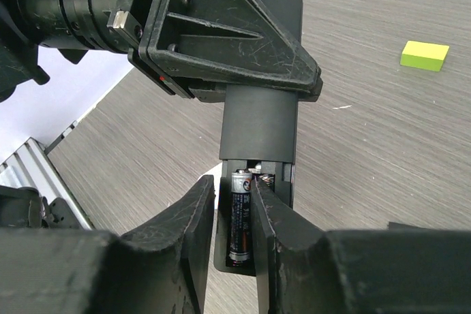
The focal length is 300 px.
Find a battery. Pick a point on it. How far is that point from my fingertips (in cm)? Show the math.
Where the fingertips would meet: at (231, 185), depth ≈ 14.9 cm
Battery: at (240, 233), depth ≈ 13.8 cm
Ahead = object depth - fingertip depth = 13.8 - 14.9 = -1.1 cm
Right of the fingertips ≈ 0.5 cm
Down from the fingertips ≈ 2.2 cm
Straight-line distance = sqrt(ahead^2 + right^2 + down^2) = sqrt((-1.1)^2 + 0.5^2 + 2.2^2) = 2.5 cm
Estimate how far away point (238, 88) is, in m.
0.151
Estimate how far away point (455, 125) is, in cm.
35.6
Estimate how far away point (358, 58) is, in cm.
45.1
